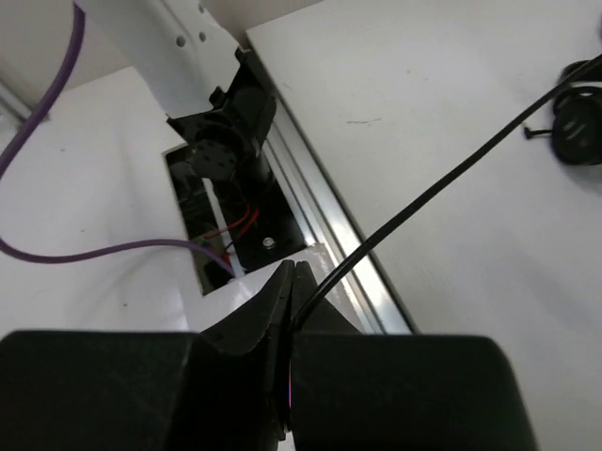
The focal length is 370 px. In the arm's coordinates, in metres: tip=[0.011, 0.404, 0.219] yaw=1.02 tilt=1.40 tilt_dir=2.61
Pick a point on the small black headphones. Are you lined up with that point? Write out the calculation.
Small black headphones: at (576, 132)
Where the gripper would land if it went straight down: (333, 359)
Gap right in the image ≈ 0.248 m
Gap up in the image ≈ 0.200 m
Image right, in the arm's axes = (cos(yaw), sin(yaw)) = (cos(1.02), sin(1.02)) = (0.523, 0.852)
Image up, in the arm's axes = (-sin(yaw), cos(yaw)) = (-0.852, 0.523)
Move = gap right × image right + gap up × image up = 0.248 × (0.523, 0.852) + 0.200 × (-0.852, 0.523) = (-0.041, 0.316) m
New position = tip + move = (0.011, 0.404) + (-0.041, 0.316) = (-0.030, 0.720) m
Length of the move = √((-0.041)² + 0.316²) = 0.319 m
Lined up (within 0.02 m)? 0.319 ≥ 0.02, so no
